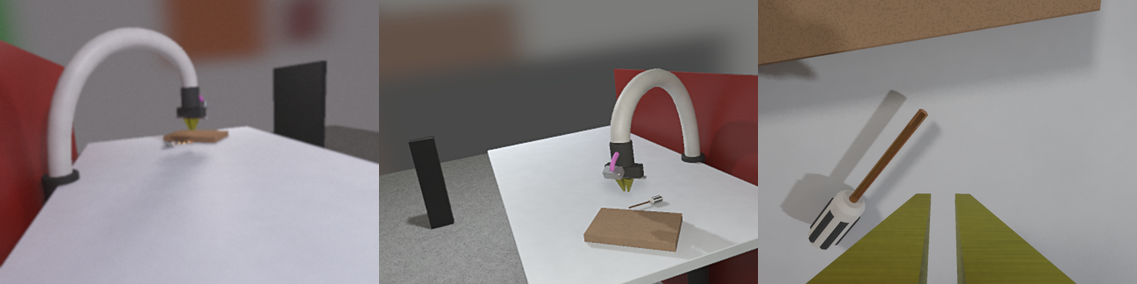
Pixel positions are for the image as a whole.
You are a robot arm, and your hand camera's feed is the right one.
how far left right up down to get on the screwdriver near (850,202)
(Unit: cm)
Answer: That's 5.6 centimetres left and 3.9 centimetres down.
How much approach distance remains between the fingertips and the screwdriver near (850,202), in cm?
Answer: 4.3 centimetres.
